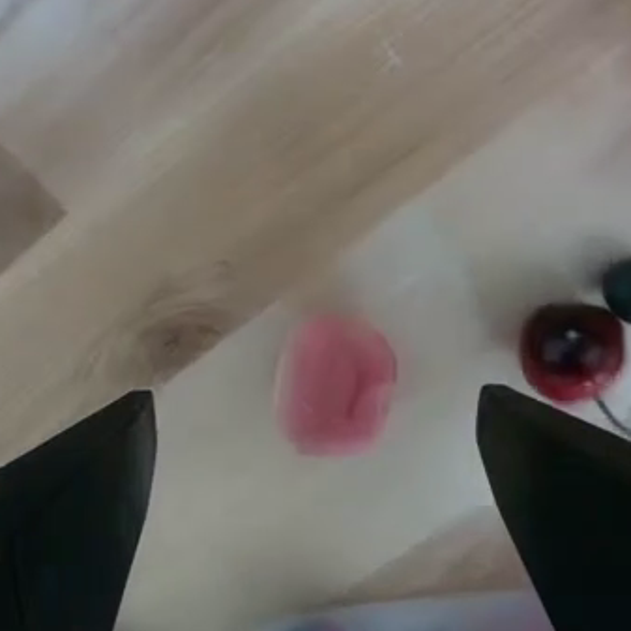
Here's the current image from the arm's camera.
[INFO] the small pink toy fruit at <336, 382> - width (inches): 1.0
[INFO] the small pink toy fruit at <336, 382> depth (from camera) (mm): 137
